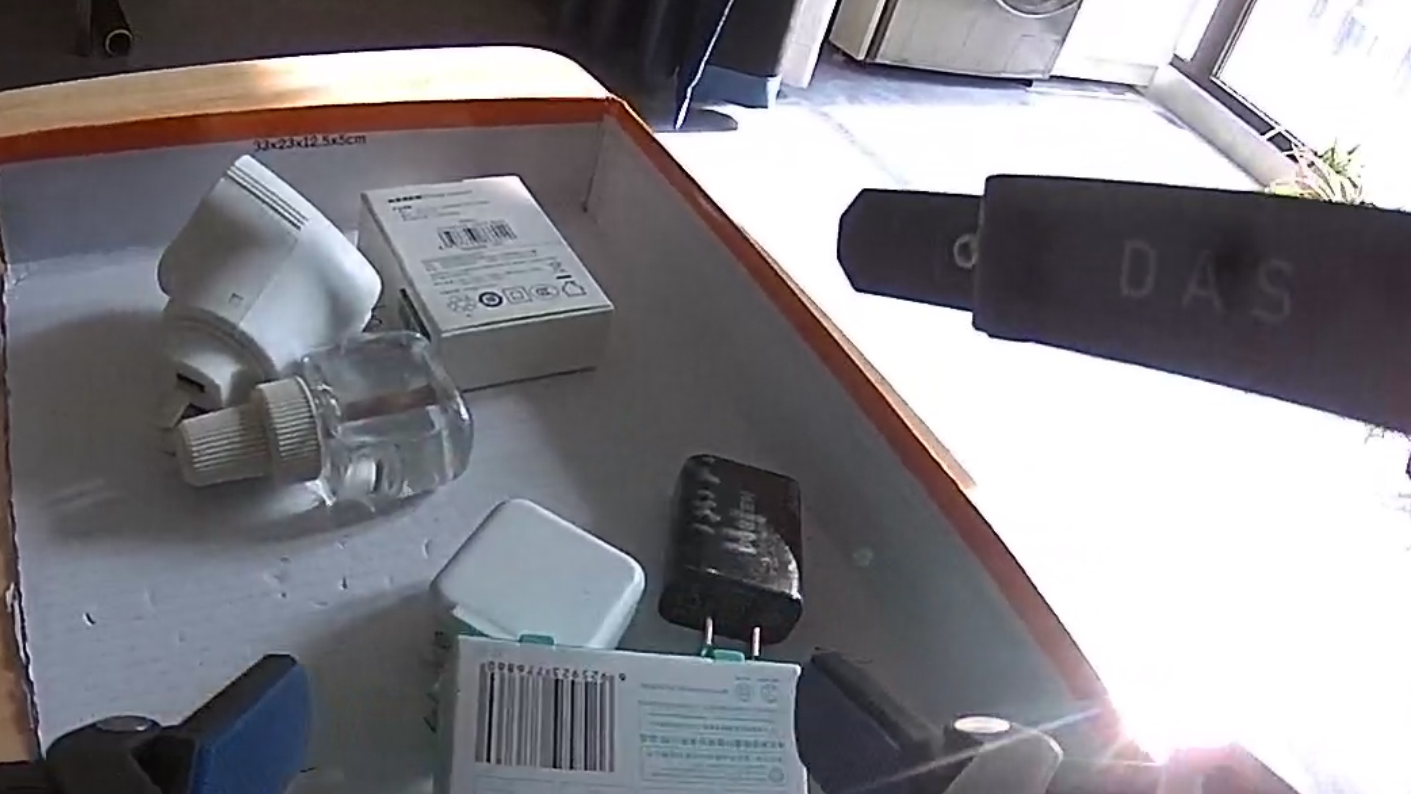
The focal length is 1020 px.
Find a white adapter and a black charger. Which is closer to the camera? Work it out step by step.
White adapter: at (540, 573), depth ≈ 22.5 cm
Black charger: at (730, 553), depth ≈ 24.9 cm
Comparison: 22.5 < 24.9
Answer: white adapter
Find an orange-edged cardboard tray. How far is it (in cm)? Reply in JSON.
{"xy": [767, 285], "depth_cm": 30.2}
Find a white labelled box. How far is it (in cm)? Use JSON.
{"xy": [486, 282], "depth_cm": 29.7}
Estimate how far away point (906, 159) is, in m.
1.429
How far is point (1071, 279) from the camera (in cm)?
9.2
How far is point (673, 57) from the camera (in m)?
1.302
